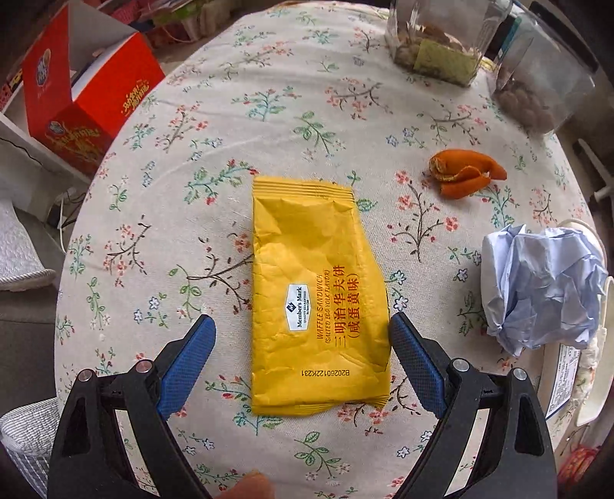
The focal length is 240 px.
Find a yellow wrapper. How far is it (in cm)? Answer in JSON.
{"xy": [321, 347], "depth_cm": 11.2}
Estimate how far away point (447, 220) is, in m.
0.13
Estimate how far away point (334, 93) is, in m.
0.15
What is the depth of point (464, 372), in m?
0.06
